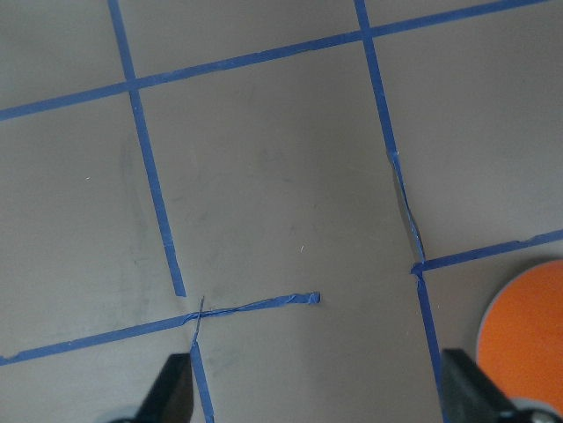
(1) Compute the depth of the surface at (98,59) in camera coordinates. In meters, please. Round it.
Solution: around 0.40 meters
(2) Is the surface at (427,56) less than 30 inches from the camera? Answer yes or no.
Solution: yes
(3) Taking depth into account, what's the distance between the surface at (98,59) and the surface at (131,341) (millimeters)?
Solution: around 280 millimeters
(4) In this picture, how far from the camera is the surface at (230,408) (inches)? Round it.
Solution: around 16 inches
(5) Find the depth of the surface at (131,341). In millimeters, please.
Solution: around 409 millimeters
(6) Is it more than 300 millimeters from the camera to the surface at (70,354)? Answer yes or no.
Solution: yes
